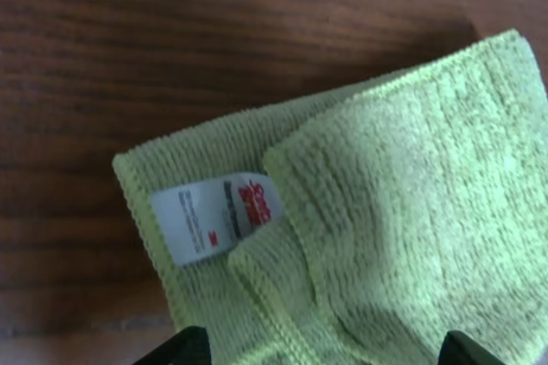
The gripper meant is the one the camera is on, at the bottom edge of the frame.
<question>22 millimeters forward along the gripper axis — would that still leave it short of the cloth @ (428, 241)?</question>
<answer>Yep</answer>
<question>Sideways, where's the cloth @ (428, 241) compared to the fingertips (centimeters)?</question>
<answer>Right 3.6 centimeters</answer>
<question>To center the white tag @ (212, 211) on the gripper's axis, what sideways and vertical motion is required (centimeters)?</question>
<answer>Left 2.9 centimeters; up 2.6 centimeters</answer>
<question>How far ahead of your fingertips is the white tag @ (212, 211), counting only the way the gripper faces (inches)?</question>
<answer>About 0.9 inches</answer>
